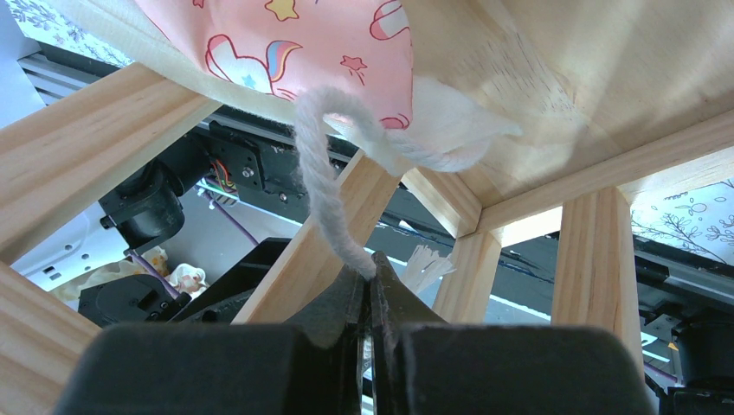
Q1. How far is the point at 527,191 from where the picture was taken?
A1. Close to 8.8in.

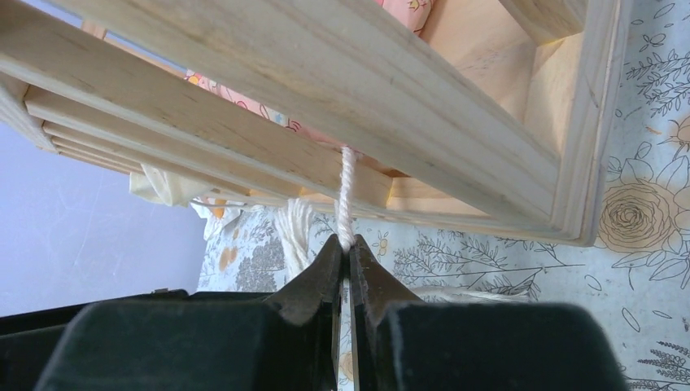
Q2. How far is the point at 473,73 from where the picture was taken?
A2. Close to 7.5in.

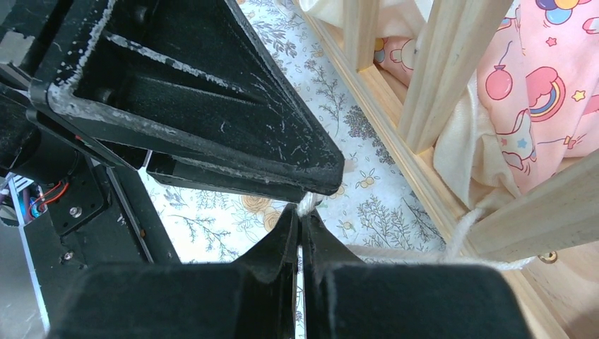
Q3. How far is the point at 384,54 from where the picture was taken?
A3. Close to 10.5in.

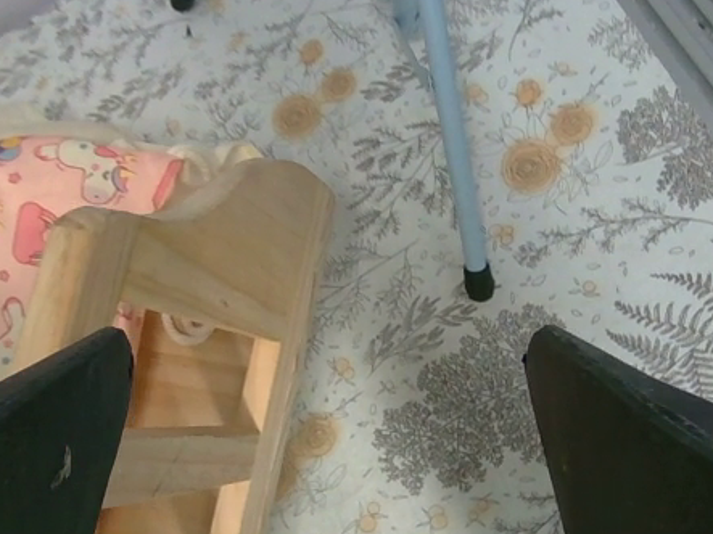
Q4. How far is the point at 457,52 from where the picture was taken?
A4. Close to 20.4in.

